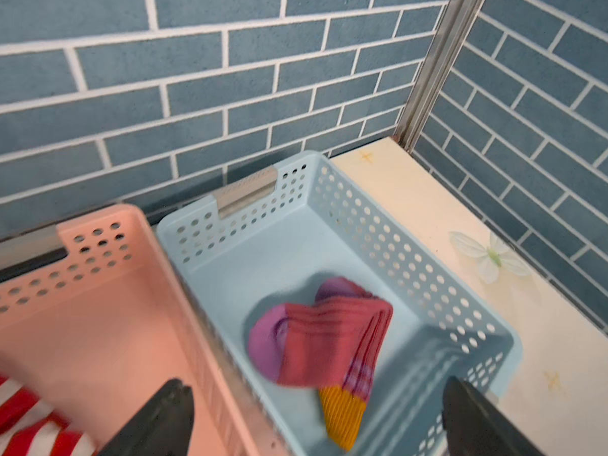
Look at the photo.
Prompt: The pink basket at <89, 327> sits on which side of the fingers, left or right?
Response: Left.

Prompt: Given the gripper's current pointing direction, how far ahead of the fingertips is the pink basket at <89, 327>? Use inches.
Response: 6.5 in.

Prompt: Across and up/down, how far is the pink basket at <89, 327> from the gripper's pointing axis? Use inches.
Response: Left 8.4 in and down 6.4 in.

